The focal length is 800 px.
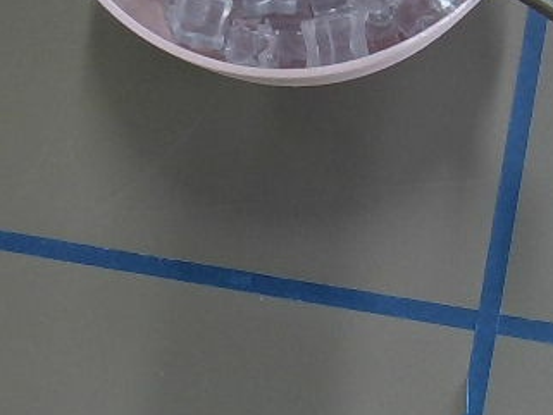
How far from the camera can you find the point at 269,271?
39.0cm

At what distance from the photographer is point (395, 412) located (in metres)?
0.373

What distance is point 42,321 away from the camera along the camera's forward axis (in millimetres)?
402

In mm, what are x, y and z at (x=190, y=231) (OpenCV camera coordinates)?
(-42, 12, 398)

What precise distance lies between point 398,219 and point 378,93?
63mm

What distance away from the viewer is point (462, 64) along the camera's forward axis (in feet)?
1.276

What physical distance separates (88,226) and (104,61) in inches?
3.31

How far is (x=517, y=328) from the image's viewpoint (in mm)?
370

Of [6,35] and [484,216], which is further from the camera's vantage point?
[6,35]

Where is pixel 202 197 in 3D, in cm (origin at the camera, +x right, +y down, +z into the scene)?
(-3.6, -0.5, 39.9)

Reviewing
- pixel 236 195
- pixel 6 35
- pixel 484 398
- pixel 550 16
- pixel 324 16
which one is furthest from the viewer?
pixel 6 35

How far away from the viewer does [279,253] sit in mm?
390

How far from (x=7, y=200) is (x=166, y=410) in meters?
0.133

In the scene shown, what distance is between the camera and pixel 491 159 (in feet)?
1.252

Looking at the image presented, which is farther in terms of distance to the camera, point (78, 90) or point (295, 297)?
point (78, 90)

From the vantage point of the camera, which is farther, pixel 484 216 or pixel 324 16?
pixel 484 216

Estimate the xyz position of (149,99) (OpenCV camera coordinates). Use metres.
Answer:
(-0.064, -0.054, 0.409)

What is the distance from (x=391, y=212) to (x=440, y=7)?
0.100m

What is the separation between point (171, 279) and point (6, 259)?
85 millimetres

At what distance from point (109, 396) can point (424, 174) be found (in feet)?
0.620

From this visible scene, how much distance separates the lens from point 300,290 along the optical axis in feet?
1.268

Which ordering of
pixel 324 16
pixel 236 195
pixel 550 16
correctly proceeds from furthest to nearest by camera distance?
pixel 236 195, pixel 324 16, pixel 550 16

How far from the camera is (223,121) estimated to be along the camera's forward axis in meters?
0.402
